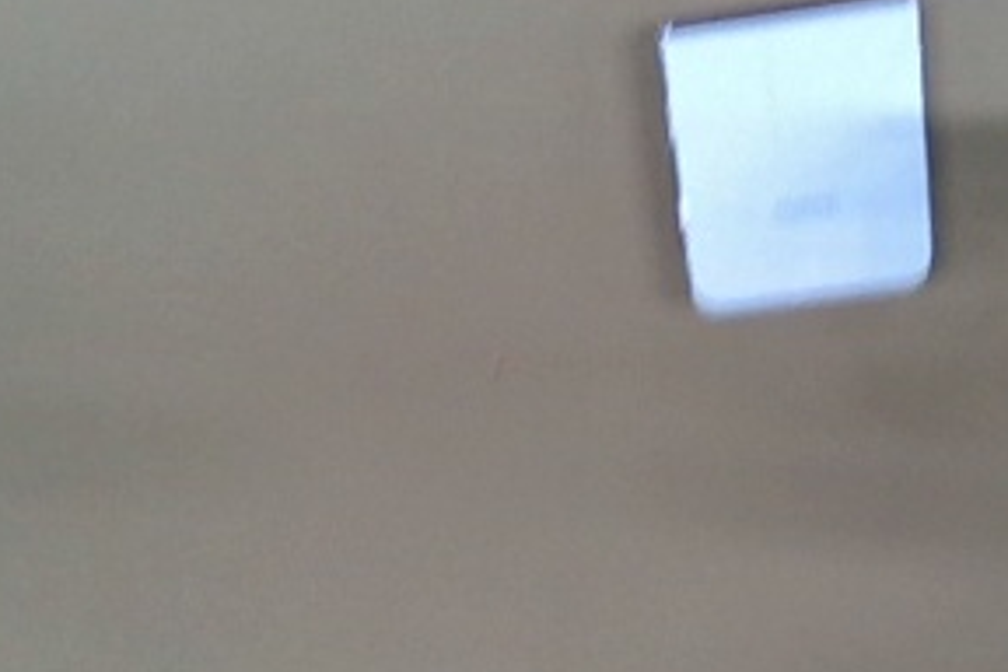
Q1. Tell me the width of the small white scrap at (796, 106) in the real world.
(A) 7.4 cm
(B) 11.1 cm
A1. (A) 7.4 cm

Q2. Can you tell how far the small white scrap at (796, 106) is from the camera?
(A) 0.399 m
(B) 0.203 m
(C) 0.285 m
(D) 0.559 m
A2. (A) 0.399 m

